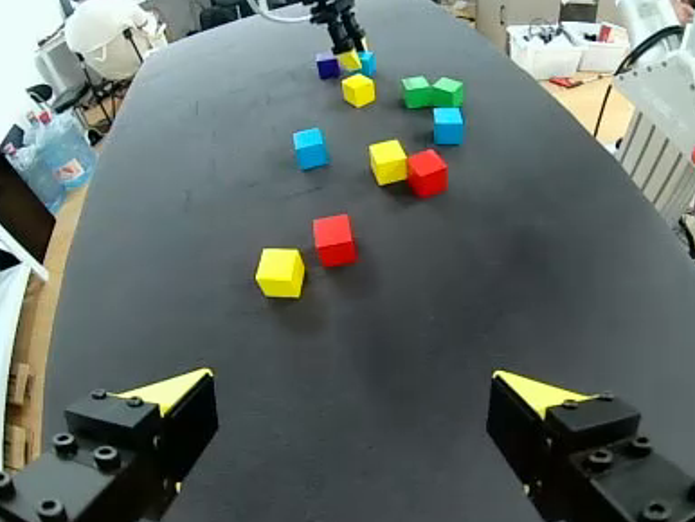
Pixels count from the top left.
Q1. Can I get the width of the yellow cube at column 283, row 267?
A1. ~3.8cm

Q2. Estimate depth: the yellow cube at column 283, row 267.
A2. ~30.2cm

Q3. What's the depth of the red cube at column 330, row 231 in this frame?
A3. ~31.9cm

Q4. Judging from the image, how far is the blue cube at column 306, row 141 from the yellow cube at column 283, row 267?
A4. ~15.9cm

